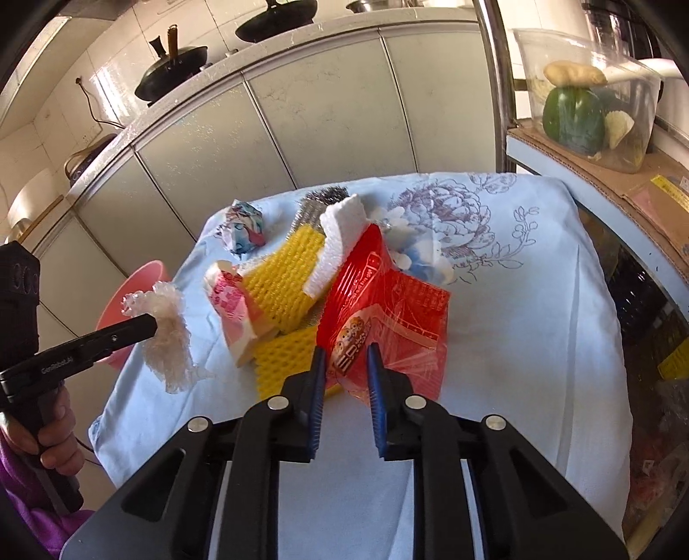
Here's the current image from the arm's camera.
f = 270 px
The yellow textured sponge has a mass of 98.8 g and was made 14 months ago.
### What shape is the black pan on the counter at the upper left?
Round

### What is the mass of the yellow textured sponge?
98.8 g

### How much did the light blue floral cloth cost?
I can't tell from the photo what the cloth cost.

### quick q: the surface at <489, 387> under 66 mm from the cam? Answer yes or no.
no

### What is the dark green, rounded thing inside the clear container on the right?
It looks like a green vegetable, probably a bell pepper.

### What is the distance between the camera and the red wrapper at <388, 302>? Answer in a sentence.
Its depth is about 135 mm.

